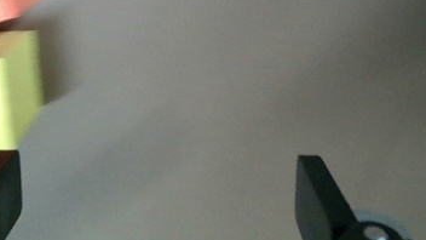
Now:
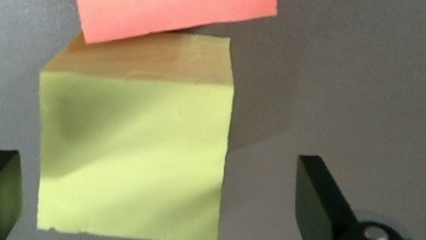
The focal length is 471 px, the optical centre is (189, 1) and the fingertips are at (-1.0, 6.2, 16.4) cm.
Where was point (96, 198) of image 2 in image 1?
out of view
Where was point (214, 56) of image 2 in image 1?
[9, 42]
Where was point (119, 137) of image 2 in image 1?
out of view
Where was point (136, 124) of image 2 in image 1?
out of view
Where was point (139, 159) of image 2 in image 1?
out of view
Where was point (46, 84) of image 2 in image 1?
out of view
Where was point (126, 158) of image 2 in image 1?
out of view
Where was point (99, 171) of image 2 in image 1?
out of view
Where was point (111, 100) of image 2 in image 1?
out of view
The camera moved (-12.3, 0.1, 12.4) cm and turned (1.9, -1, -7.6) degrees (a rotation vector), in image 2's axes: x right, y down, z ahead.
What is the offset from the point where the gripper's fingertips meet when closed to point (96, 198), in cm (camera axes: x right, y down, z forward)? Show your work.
Match in image 1: out of view, so can't triangulate
Estimated depth: about 16.1 cm
Right of the camera = (x - centre x) * depth / focal length = (96 - 189) * 16.1 / 471 = -3.2 cm
Down from the camera = (y - centre y) * depth / focal length = (198 - 1) * 16.1 / 471 = 6.7 cm
From the fingertips = (right, down, depth) - fingertips = (-3.2, 6.7, 16.1) - (-1.0, 6.2, 16.4) = (-2.2, 0.5, -0.3) cm
Between the fingers? maybe
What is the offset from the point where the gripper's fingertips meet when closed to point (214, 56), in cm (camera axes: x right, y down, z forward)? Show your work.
Match in image 1: (9, 42)
Lens distortion: small
With the camera's turn undone = (9, 42) rotated by (-1.9, 1, 7.6) degrees = (13, 34)
Disparity in x = 13 - 214 = -201 px
Pixels from centre = 13 - 189 = -176 px
Depth = (focal length * move right - pixels from centre * move ahead) / disparity = (471 * (-12.3) - (-176) * 12.4) / (-201) = (-5793.3 - (-2182.4)) / (-201) = -3610.9 / (-201) = 18.0 cm
Right of the camera = (x - centre x) * depth / focal length = (214 - 189) * 18.0 / 471 = 1.0 cm
Down from the camera = (y - centre y) * depth / focal length = (56 - 1) * 18.0 / 471 = 2.1 cm
From the fingertips = (right, down, depth) - fingertips = (1.0, 2.1, 18.0) - (-1.0, 6.2, 16.4) = (2.0, -4.1, 1.6) cm
Between the fingers? no
